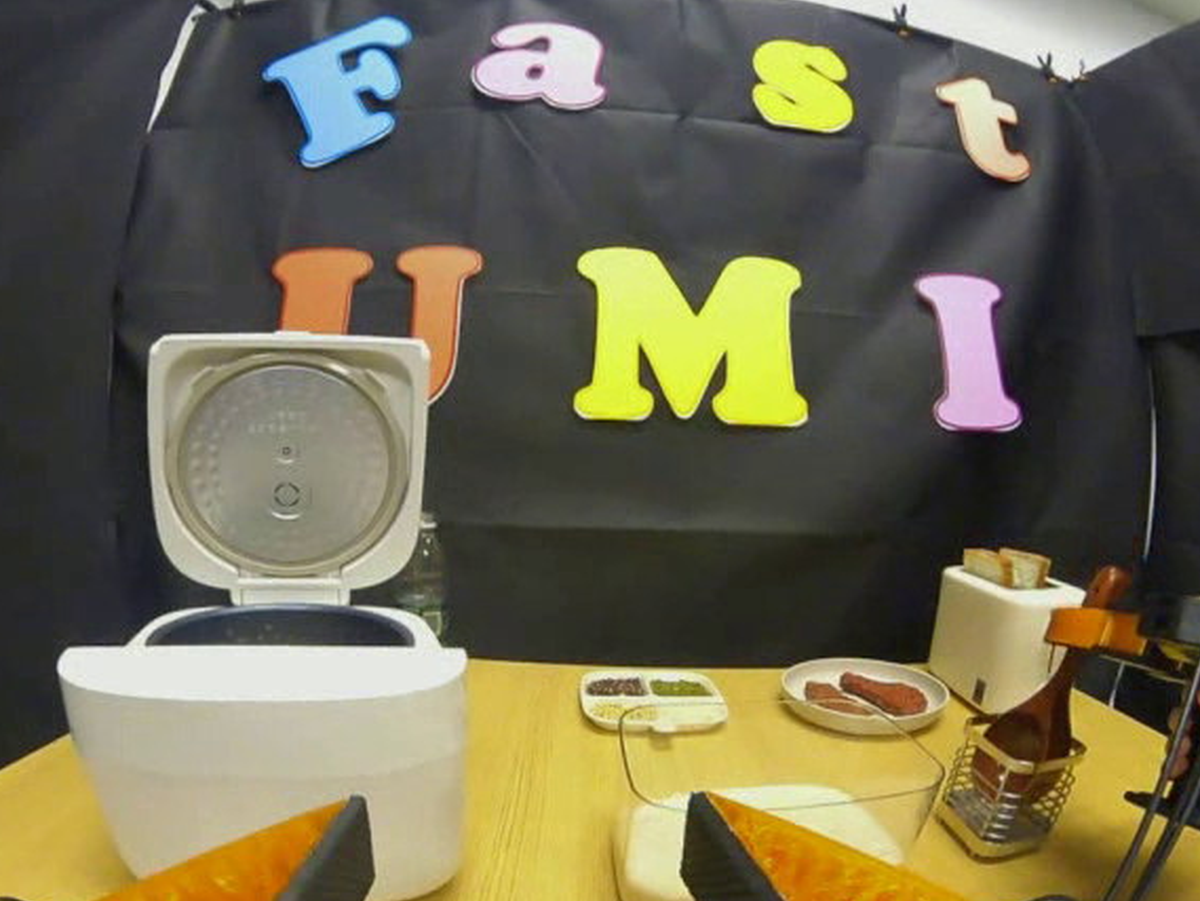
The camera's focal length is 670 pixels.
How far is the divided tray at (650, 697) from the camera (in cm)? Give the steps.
Physical size ≈ 16.0 cm
Edges: (578, 700), (726, 705)
Size in the image = √((726 − 578)² + (705 − 700)²) = 148 px
Depth = focal length × physical size / size in the image = 670 × 16.0 / 148 = 72.4 cm
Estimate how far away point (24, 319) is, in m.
0.69
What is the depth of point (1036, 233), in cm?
87.8
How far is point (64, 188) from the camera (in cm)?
69.8
